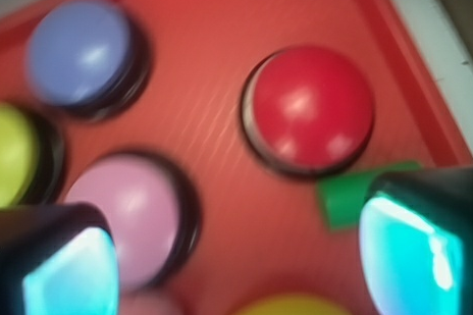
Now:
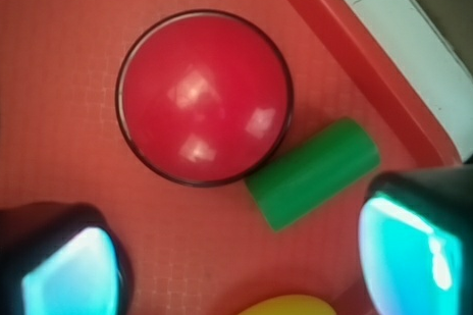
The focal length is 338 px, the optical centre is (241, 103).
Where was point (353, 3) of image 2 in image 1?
[436, 80]
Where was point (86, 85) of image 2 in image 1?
[220, 77]
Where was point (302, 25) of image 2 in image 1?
[392, 84]
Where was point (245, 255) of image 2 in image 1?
[294, 250]
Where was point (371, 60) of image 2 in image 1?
[442, 123]
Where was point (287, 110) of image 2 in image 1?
[368, 135]
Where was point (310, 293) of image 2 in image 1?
[338, 307]
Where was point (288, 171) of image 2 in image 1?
[355, 185]
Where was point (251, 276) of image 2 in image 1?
[293, 271]
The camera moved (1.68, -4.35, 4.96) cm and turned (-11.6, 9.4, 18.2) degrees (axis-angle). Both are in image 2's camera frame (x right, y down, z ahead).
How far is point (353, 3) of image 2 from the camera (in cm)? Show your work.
Same point in image 1: (436, 80)
Lens distortion: small
With the camera's turn undone = (436, 80) rotated by (11.6, -9.4, -18.2) degrees = (350, -36)
Shift in y = -36 - 3 = -39 px
Pixels from centre = -36 - 103 = -139 px
Depth = (focal length * move down - pixels from centre * move ahead) / shift = (338 * (-4.35) - (-139) * 4.96) / (-39) = (-1470.3 - (-689.44)) / (-39) = -780.86 / (-39) = 20.0 cm
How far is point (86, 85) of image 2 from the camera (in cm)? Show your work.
Same point in image 1: (220, 77)
Lens distortion: small
With the camera's turn undone = (220, 77) rotated by (11.6, -9.4, -18.2) degrees = (143, 23)
Shift in y = 23 - 85 = -62 px
Pixels from centre = 23 - 103 = -80 px
Depth = (focal length * move down - pixels from centre * move ahead) / shift = (338 * (-4.35) - (-80) * 4.96) / (-62) = (-1470.3 - (-396.8)) / (-62) = -1073.5 / (-62) = 17.3 cm
